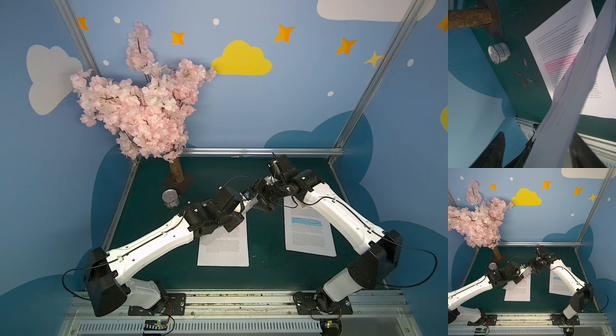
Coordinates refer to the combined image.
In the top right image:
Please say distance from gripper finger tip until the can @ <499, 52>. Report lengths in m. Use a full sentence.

The separation between the fingertips and the can @ <499, 52> measures 0.387 m.

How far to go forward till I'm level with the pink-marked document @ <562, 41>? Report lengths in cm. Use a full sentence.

Projected onto the approach axis, the distance from the fingertips to the pink-marked document @ <562, 41> comes to 23.3 cm.

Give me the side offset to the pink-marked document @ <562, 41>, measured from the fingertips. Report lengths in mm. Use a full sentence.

The lateral shift required before the jaws line up with the pink-marked document @ <562, 41> is 73 mm right.

